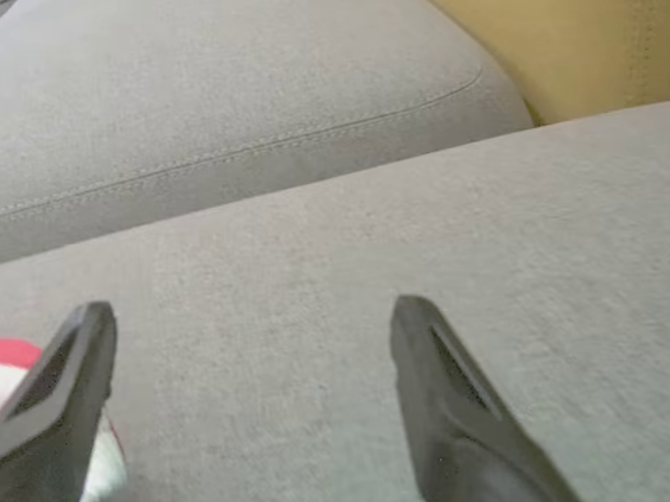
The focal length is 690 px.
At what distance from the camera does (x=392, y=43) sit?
0.540 m

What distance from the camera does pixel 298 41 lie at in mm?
554

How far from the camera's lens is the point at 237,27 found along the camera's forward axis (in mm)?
598

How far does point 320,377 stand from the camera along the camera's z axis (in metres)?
0.208

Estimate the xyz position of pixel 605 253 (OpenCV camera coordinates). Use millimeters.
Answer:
(89, 1, 243)

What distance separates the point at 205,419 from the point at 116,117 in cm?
36.4

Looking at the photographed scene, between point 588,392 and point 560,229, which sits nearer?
point 588,392

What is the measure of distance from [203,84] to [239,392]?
1.189 feet

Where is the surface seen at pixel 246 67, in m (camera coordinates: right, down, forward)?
(-0.069, -0.141, 0.529)

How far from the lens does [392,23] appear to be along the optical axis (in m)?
0.576

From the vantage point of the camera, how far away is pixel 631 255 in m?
0.240

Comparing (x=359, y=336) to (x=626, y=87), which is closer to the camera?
(x=359, y=336)

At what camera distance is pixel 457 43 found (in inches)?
21.50

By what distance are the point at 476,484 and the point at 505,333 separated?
141 millimetres

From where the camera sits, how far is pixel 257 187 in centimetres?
47.3

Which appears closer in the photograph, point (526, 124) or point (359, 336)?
point (359, 336)

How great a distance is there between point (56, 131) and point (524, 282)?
1.304 feet

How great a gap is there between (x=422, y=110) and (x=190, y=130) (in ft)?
0.531

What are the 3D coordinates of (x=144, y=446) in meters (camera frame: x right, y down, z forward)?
(-0.055, 0.057, 0.192)

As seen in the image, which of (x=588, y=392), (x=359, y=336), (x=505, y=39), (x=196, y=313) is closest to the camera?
(x=588, y=392)

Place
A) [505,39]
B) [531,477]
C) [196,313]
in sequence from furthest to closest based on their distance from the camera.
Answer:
[505,39]
[196,313]
[531,477]

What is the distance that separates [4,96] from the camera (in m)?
0.573

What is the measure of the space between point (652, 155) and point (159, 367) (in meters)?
0.220
